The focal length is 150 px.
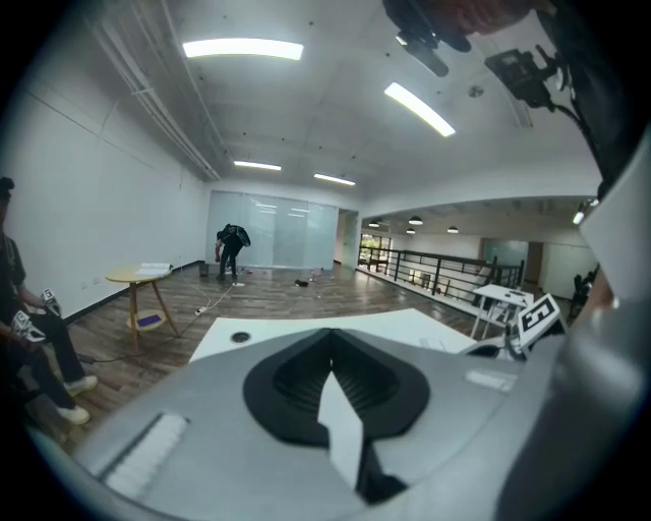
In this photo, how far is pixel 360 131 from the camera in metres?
2.68

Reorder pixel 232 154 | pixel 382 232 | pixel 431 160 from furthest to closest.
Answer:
1. pixel 382 232
2. pixel 232 154
3. pixel 431 160

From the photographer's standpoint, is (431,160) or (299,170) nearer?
(431,160)

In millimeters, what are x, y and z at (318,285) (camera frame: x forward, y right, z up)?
(3242, -151, -603)

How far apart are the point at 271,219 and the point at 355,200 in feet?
9.14

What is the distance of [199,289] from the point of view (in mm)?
2087

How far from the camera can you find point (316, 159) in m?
3.78

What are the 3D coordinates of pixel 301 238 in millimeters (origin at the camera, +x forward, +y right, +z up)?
(4530, -726, 553)

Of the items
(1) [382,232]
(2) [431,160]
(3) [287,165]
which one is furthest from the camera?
(1) [382,232]

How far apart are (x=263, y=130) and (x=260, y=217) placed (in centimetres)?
220.1

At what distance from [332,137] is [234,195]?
116.22 inches

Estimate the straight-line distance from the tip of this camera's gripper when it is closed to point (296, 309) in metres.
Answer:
2.11

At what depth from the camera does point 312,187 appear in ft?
14.58

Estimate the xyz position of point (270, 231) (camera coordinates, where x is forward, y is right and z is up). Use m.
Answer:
(4.197, -1.584, 0.729)

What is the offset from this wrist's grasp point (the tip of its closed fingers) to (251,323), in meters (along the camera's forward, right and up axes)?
(0.350, -0.254, -0.165)

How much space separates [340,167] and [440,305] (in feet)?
14.32

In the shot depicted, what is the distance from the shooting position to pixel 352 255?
5.29m

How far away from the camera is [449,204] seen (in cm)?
245.3

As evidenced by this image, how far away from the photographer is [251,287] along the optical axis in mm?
2623

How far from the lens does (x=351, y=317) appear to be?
0.59 m

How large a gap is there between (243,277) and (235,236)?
88.7cm

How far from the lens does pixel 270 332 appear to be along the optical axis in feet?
1.42

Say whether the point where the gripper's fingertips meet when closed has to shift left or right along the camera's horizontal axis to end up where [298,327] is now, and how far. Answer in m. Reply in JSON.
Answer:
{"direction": "left", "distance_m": 0.100}

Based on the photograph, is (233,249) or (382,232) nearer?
(233,249)

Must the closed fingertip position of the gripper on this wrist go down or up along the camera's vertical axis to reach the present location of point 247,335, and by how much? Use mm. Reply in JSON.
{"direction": "down", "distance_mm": 174}

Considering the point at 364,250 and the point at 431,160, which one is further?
the point at 364,250

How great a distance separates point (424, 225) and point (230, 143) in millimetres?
5928
